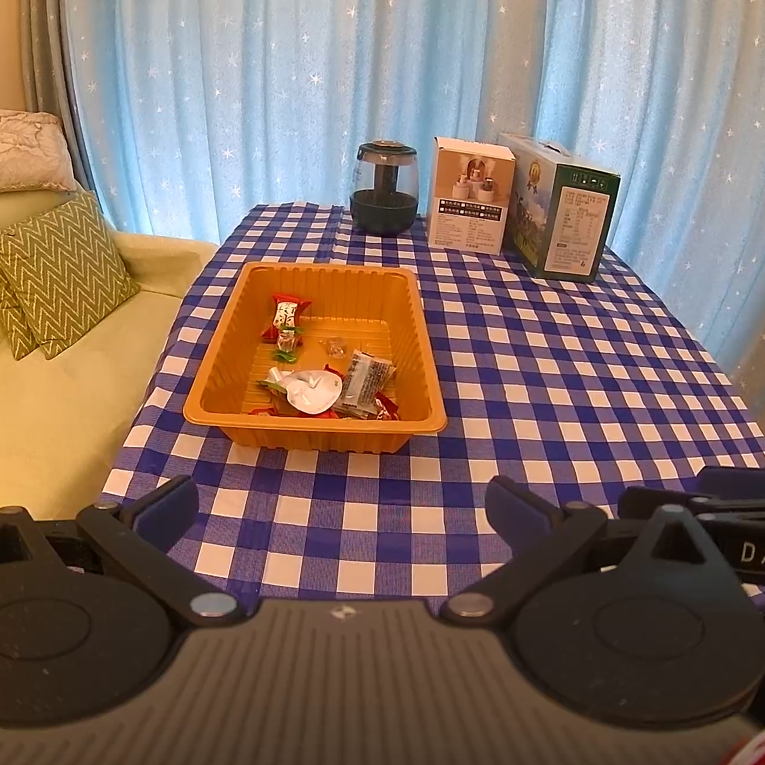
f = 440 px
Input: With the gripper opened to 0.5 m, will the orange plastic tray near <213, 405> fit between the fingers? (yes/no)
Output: Yes.
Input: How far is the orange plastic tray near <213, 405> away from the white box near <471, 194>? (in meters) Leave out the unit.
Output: 0.559
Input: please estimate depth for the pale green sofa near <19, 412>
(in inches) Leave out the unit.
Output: 33.2
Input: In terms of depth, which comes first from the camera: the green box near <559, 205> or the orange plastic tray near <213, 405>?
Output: orange plastic tray
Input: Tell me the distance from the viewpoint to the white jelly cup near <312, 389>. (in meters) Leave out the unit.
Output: 0.404
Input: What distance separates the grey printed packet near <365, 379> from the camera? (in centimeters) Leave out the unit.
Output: 44.4
